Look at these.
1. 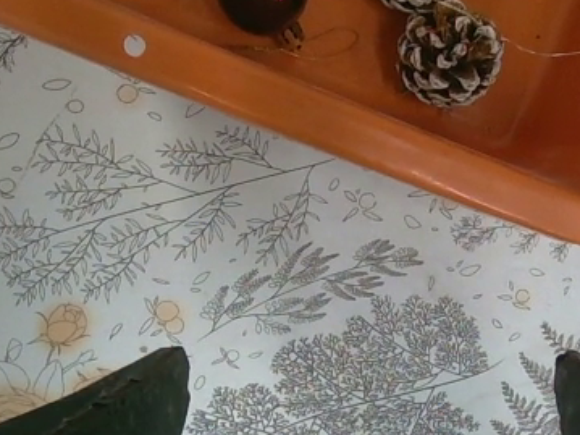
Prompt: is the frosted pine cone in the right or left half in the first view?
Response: Right.

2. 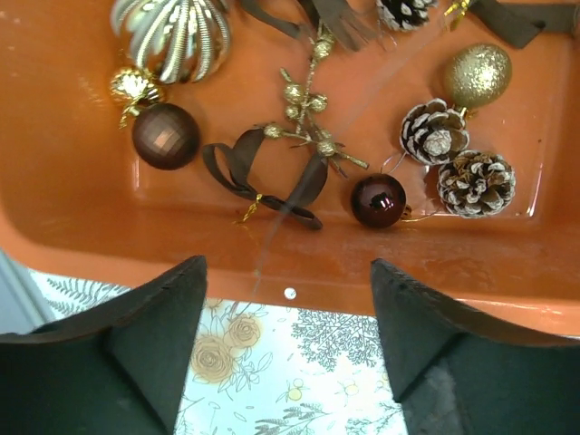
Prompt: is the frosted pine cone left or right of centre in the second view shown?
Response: Right.

